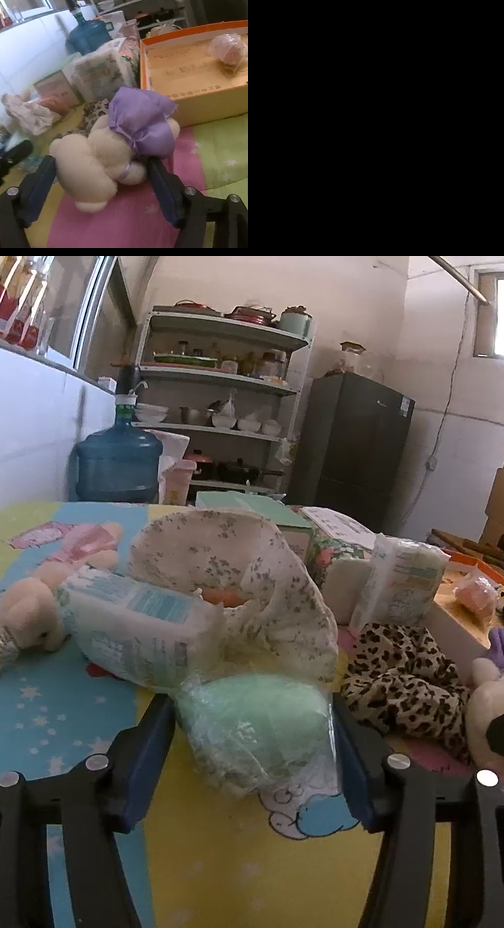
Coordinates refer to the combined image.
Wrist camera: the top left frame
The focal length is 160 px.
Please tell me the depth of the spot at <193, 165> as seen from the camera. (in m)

0.117

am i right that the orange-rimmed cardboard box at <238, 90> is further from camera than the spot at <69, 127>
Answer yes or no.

No.

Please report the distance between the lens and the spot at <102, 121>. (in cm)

12.1

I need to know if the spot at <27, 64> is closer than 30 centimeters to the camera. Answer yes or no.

No.

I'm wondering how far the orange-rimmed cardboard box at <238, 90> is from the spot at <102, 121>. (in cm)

11.9

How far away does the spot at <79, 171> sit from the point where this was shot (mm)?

99

